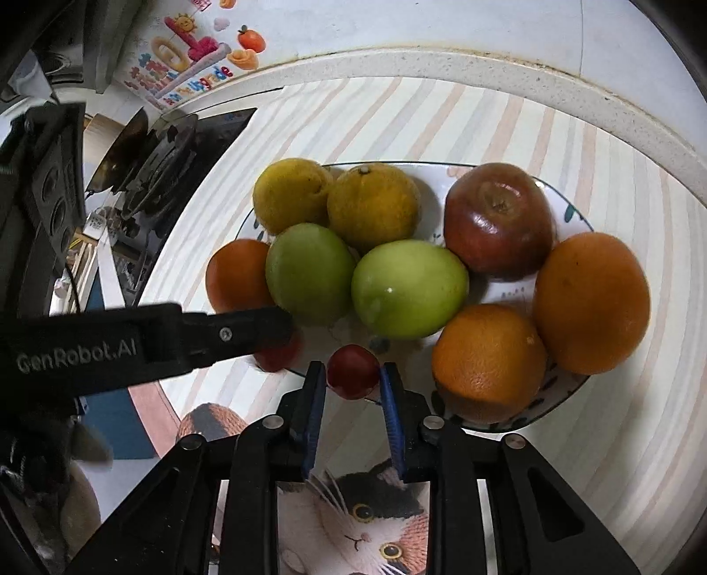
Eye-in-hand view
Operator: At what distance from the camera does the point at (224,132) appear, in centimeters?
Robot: 37.6 centimetres.
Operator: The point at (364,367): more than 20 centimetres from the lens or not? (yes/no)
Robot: No.
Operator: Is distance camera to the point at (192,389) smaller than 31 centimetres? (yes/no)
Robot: Yes.
